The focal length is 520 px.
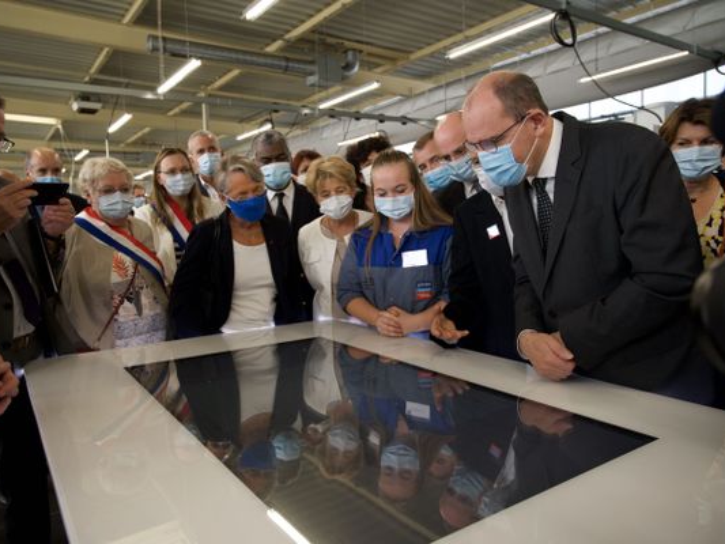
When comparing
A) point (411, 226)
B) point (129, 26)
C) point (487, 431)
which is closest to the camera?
point (487, 431)

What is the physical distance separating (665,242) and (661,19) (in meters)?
6.83

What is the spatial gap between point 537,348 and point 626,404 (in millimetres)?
241

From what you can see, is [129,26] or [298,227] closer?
[298,227]

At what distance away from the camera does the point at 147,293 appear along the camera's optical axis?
7.26 ft

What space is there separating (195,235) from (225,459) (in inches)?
56.4

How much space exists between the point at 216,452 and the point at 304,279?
152cm

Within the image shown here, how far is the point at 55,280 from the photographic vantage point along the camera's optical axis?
6.44 feet

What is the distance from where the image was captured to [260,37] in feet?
24.3

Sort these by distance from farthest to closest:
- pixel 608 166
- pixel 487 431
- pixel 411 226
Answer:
pixel 411 226, pixel 608 166, pixel 487 431

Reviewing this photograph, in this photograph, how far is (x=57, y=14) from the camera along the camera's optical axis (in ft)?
19.5

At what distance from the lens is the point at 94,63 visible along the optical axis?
811 centimetres

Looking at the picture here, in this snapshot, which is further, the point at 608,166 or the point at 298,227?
the point at 298,227

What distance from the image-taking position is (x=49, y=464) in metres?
0.88

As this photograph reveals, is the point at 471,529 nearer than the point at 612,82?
Yes

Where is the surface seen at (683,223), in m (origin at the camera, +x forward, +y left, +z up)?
(1.17, -0.71, 0.11)

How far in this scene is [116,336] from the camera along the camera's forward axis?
2.12 meters

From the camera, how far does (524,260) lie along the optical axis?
1432 mm

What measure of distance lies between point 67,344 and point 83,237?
0.48 meters

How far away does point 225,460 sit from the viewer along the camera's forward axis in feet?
2.89

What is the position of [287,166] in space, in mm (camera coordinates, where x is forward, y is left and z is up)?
(3019, 434, 611)

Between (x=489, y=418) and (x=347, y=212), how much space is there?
1.58 m

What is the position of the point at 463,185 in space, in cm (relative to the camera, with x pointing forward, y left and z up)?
(253, -48, 41)
